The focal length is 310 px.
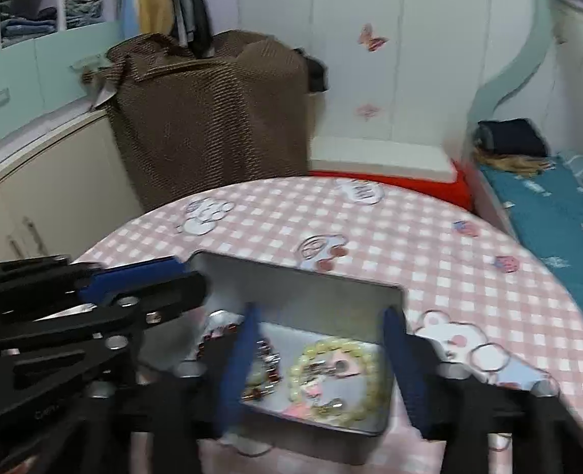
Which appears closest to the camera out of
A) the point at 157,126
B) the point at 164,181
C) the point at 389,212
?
the point at 389,212

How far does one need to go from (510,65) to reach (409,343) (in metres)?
1.520

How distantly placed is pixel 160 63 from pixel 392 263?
2.820 ft

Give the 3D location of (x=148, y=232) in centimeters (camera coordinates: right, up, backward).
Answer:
(-17.5, 0.4, -35.5)

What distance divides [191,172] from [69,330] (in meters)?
0.825

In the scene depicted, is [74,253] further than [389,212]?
Yes

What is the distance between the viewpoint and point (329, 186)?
41.5 cm

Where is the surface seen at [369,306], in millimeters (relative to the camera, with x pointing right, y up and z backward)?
(49, -45, -193)

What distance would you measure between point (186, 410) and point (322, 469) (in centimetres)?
13.6

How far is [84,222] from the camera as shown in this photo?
784 mm

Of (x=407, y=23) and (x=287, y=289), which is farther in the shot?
(x=407, y=23)

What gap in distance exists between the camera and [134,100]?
77.4 cm

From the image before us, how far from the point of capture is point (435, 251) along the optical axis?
0.299m

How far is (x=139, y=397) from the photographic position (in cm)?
6.9

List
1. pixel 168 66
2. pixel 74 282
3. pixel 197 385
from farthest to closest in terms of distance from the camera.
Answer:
pixel 168 66
pixel 74 282
pixel 197 385

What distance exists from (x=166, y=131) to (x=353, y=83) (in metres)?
0.891

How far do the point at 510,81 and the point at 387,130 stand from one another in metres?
0.657

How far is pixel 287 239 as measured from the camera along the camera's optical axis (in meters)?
0.332

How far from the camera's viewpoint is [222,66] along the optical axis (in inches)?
26.56

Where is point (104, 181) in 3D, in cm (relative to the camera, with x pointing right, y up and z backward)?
(-58.9, 17.0, -84.6)

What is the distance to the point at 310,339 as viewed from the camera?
0.742 ft

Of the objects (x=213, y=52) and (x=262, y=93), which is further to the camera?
(x=213, y=52)

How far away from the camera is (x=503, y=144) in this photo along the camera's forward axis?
3.309 feet
